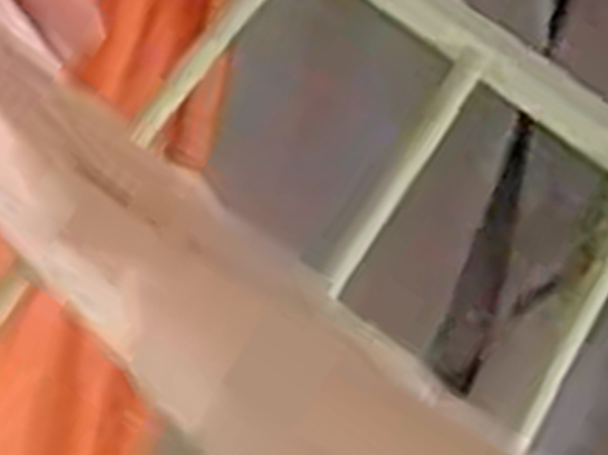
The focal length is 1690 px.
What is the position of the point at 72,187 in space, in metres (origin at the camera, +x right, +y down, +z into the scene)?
(-0.061, -0.010, 0.441)

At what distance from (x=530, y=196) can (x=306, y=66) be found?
131 mm

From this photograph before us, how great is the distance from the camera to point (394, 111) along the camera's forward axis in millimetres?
853

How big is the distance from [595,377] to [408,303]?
0.105 m

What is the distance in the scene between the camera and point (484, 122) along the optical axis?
86.4 cm

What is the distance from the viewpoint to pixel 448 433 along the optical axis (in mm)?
469

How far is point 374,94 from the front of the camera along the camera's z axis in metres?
0.856

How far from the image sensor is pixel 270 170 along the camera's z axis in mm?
883

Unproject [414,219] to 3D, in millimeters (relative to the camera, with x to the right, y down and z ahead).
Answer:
(58, -4, 889)

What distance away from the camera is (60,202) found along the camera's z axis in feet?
1.443

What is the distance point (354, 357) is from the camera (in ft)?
1.542

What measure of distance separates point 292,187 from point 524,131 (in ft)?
0.401

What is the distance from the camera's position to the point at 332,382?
18.54 inches

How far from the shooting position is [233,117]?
88.5cm

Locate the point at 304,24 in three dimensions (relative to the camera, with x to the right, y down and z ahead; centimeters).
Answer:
(0.0, -10.3, 86.3)

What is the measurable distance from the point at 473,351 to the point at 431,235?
6.4cm
